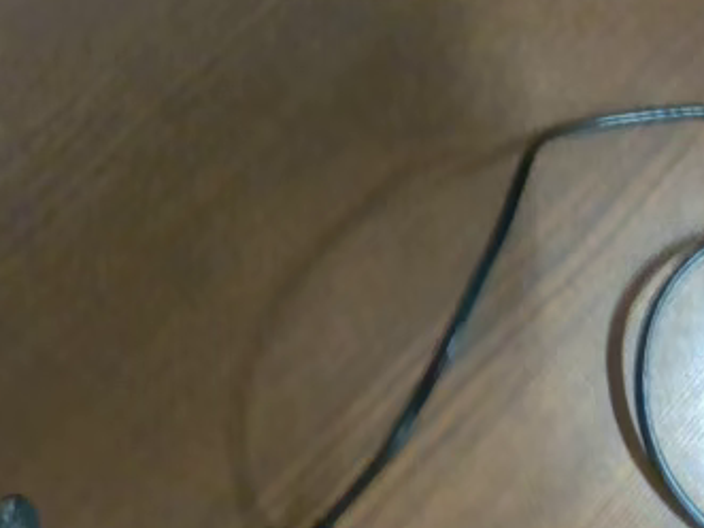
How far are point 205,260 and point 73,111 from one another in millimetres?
85

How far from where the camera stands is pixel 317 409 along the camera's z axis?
0.28 meters

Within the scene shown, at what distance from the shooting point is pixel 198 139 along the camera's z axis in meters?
0.30

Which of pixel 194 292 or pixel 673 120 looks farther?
pixel 673 120

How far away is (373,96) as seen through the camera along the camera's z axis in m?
0.31

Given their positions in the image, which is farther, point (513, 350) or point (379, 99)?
point (379, 99)

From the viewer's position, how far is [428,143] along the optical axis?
0.30m

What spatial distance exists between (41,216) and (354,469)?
0.16 metres

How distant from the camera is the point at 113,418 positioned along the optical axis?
275mm

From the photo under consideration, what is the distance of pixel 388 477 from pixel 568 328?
0.322 ft

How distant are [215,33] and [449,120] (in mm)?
109

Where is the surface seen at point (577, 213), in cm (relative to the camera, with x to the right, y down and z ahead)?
(9.9, -2.2, 29.8)

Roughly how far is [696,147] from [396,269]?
148mm

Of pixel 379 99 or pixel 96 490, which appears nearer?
pixel 96 490

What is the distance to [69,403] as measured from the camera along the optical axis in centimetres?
27.6

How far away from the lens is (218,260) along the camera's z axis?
0.29 metres

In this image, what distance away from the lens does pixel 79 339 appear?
28.1 centimetres

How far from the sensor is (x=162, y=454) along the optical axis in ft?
0.90

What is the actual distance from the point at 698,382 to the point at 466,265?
11.2cm

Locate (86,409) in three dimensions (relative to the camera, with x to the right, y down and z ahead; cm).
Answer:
(-10.5, 5.8, 27.6)

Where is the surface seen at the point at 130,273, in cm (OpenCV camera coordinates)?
(-9.0, 0.4, 28.7)
